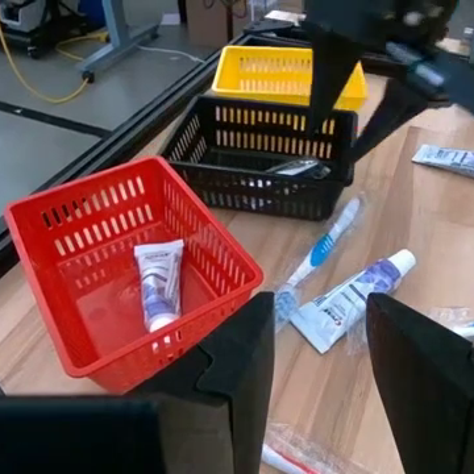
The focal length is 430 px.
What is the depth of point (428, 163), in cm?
42.6
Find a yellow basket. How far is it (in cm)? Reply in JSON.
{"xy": [279, 73], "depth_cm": 50.0}
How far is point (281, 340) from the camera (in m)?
0.282
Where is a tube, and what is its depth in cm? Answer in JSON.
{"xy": [161, 279], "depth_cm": 28.3}
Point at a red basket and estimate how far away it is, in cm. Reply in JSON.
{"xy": [70, 216], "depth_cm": 30.4}
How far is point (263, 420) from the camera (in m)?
0.089
